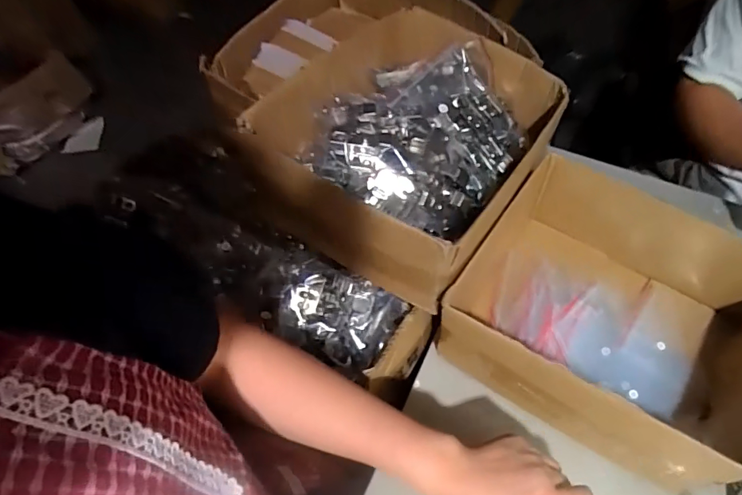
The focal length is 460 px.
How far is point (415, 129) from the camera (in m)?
0.506
